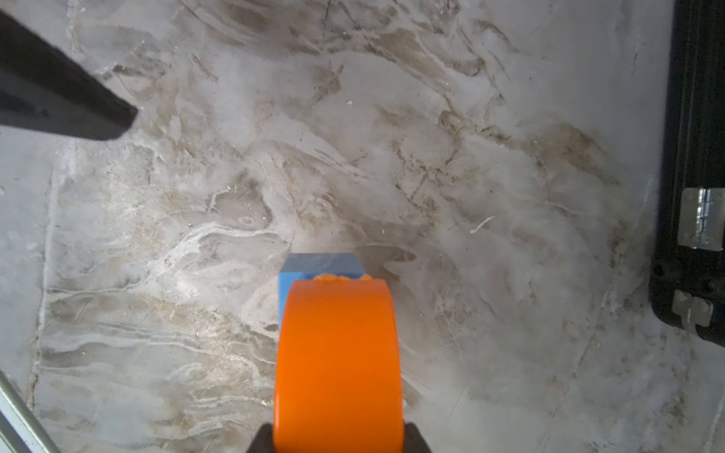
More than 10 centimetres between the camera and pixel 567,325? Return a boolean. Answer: true
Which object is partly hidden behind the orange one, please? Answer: A blue block-like object
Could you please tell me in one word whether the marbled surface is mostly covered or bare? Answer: Bare
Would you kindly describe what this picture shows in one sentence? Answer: A bright orange rounded object stands in front of a partly hidden blue block, over a grey and brown marbled surface, with dark objects at the edges of the view.
